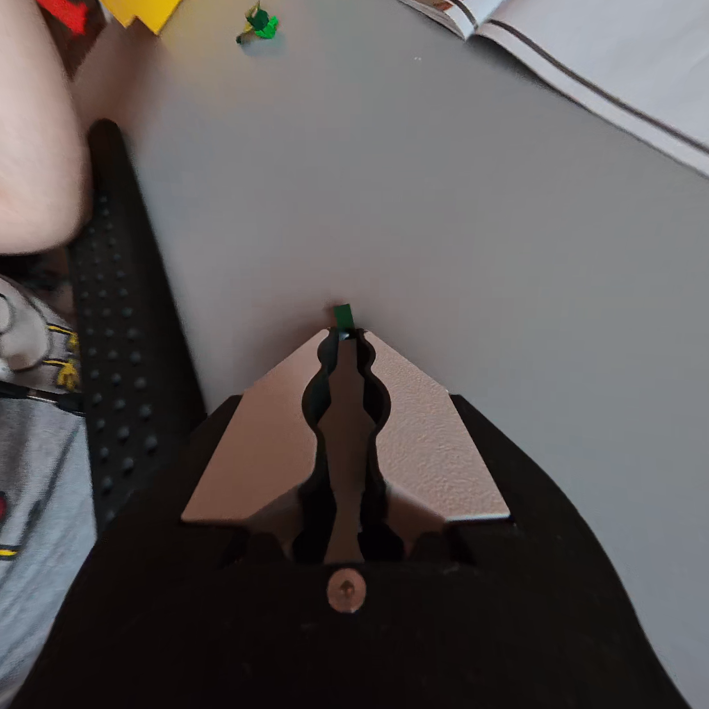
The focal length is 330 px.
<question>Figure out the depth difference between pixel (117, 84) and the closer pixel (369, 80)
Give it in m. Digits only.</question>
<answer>0.224</answer>
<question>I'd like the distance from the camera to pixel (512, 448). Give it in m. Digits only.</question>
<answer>0.078</answer>
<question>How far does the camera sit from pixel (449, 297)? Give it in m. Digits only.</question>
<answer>0.144</answer>
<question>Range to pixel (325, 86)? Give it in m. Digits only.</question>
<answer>0.219</answer>
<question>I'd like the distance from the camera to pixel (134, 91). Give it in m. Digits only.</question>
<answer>0.392</answer>
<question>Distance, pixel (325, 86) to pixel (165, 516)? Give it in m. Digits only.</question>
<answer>0.259</answer>
